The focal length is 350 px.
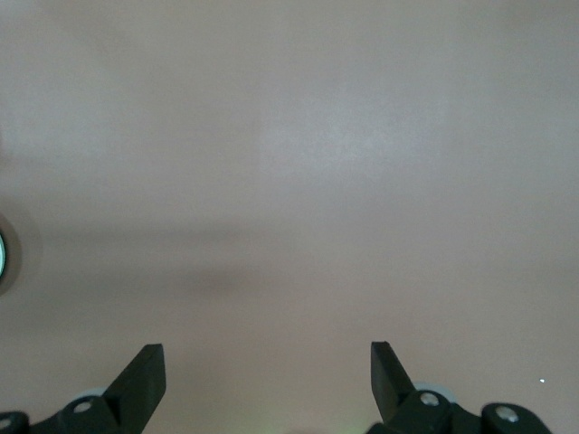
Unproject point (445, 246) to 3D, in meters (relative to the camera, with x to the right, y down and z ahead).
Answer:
(0.291, 0.053, 0.659)

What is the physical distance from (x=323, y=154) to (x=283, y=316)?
31.6cm

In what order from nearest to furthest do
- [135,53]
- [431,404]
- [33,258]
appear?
1. [431,404]
2. [135,53]
3. [33,258]

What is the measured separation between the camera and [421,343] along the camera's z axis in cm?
68.5

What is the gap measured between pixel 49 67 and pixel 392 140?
2.015 feet

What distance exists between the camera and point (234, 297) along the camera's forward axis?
66.4 centimetres

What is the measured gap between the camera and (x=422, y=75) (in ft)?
2.024

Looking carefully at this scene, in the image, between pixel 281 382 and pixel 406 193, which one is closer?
pixel 406 193

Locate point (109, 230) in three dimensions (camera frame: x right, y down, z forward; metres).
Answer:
(-0.335, 0.022, 0.642)

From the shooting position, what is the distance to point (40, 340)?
0.667 m

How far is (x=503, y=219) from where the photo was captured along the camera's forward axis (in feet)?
2.149

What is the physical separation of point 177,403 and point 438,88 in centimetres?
77.8

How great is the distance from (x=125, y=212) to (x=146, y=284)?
14.1 centimetres

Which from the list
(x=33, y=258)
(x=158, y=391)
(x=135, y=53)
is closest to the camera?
(x=158, y=391)

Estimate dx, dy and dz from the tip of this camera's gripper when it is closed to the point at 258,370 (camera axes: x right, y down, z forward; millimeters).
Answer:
(-55, 239, 522)

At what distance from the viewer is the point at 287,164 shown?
0.633 metres

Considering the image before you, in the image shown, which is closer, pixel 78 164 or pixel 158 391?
pixel 158 391

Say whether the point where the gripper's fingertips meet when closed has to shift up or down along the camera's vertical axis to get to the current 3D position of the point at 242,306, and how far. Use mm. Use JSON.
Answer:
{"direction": "down", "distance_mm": 107}

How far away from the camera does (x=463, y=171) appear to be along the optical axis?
64.1 cm

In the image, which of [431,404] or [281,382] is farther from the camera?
[281,382]

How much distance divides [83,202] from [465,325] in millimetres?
761

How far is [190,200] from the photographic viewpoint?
63.7 cm

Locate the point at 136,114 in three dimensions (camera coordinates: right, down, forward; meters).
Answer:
(-0.275, -0.184, 0.615)

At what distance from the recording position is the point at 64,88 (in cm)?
60.6

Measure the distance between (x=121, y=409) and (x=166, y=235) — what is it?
56.0 cm

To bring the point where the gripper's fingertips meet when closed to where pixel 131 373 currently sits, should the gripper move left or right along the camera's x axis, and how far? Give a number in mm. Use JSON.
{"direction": "left", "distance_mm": 46}

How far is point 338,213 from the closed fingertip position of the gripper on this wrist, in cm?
49.7
